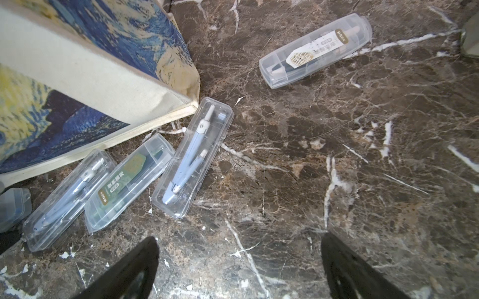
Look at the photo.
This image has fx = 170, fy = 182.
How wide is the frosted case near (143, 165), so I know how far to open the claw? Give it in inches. Approx. 1.7in
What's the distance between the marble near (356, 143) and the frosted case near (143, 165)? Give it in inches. Approx. 9.9in
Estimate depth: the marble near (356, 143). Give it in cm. Approx. 18.5cm
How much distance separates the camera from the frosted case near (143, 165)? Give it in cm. Approx. 20.9cm
